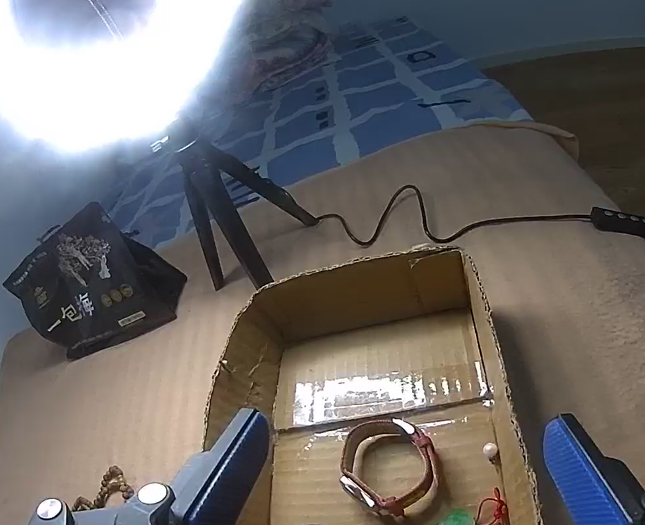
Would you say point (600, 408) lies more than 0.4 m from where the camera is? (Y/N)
N
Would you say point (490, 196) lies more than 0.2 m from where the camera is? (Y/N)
Y
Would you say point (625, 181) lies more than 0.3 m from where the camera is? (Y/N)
Y
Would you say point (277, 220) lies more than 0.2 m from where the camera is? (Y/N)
Y
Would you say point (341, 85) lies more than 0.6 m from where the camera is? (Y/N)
Y
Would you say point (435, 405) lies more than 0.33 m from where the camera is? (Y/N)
N
